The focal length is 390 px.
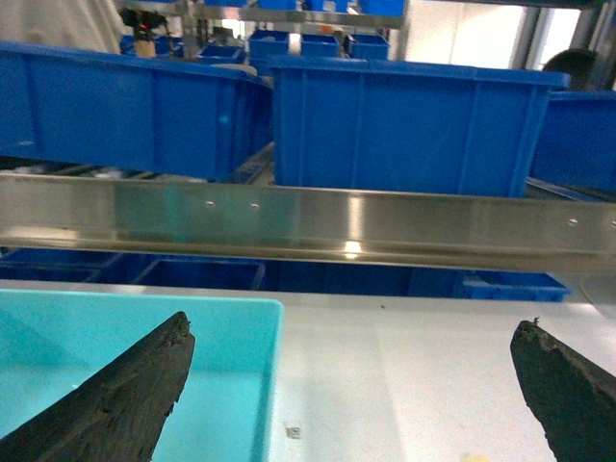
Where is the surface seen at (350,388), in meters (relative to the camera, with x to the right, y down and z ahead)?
(0.039, 0.166, 0.424)

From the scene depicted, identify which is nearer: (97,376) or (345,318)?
(97,376)

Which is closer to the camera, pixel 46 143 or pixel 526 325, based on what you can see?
pixel 526 325

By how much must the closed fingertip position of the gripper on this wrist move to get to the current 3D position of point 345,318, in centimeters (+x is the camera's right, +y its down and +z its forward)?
(3.2, 8.9, 43.1)

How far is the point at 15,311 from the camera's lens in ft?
1.264

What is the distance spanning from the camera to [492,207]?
0.480 meters

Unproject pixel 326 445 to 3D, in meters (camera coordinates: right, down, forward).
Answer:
(0.011, 0.195, 0.361)

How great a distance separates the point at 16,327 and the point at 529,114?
0.599 metres

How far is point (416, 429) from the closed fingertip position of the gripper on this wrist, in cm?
34.1

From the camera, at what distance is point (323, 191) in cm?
47.6

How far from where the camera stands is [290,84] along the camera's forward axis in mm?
445

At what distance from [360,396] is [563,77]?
16.54 inches

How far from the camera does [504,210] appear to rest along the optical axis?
1.582 ft

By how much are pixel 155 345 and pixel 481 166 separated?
0.471 metres

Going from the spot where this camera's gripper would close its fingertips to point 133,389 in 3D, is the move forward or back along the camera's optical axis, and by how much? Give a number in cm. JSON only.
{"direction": "back", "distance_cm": 2.8}

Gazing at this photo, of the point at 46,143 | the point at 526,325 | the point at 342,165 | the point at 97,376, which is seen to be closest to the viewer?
the point at 97,376

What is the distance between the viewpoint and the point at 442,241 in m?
0.502

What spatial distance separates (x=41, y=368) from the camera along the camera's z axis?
410mm

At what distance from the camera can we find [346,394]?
1.366 ft

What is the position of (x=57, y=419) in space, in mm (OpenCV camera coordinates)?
(-43, 30, 64)

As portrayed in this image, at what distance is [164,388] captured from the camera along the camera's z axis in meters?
0.086

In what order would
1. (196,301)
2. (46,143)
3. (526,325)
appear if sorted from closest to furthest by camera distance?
(526,325)
(196,301)
(46,143)

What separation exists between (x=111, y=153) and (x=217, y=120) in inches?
7.26

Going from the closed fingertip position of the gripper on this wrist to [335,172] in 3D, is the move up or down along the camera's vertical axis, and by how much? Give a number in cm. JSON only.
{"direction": "up", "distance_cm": 10.2}

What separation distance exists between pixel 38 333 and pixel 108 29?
1.538m

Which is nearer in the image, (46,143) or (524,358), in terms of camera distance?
(524,358)
